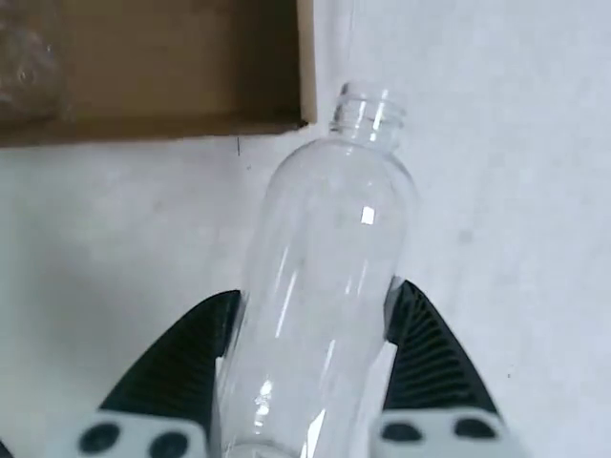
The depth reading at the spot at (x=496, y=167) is 20.1 centimetres.
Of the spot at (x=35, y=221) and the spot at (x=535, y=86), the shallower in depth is the spot at (x=535, y=86).
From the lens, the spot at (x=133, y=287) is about 23.4 centimetres away.
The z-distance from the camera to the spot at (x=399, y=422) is 7.6 centimetres.
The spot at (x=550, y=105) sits 19.0 centimetres from the camera.
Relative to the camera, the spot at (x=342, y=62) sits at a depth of 18.5 centimetres.
